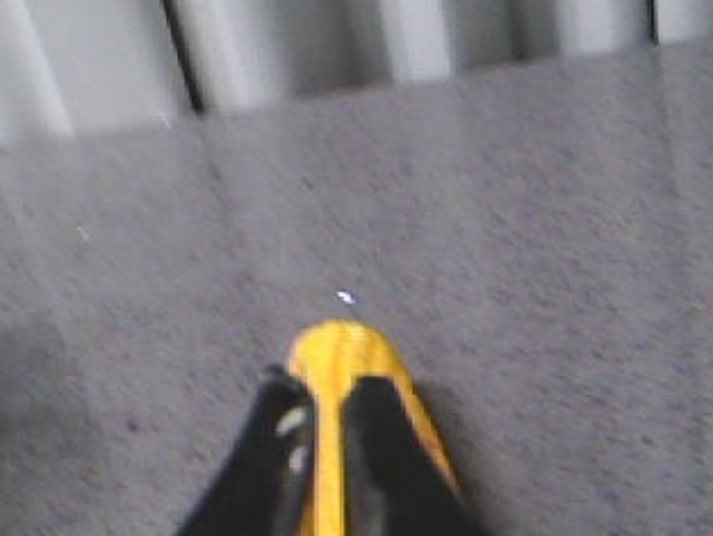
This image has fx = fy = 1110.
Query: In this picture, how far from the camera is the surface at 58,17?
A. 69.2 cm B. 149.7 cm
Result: A
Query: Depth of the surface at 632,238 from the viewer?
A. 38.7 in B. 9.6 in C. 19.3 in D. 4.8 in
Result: C
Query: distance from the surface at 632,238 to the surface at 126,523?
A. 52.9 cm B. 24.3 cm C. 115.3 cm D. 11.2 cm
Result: B
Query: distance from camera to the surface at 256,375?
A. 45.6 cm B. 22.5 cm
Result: A
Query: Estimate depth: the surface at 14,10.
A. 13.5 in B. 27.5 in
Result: B
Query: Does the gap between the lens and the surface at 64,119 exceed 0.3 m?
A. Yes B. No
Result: A
